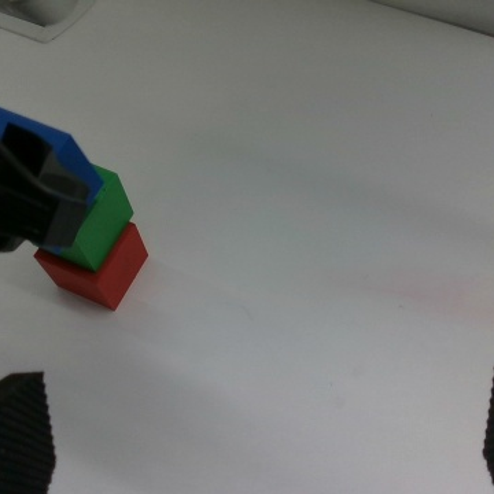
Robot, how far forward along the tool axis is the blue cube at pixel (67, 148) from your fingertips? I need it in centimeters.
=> Approximately 23.6 centimeters.
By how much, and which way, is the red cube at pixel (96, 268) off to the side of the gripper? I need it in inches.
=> It comes to 4.3 inches left.
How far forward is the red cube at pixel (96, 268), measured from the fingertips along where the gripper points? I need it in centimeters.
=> 28.8 centimeters forward.
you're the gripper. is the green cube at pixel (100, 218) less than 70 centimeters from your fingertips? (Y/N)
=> Y.
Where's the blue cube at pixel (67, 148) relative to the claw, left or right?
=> The answer is left.
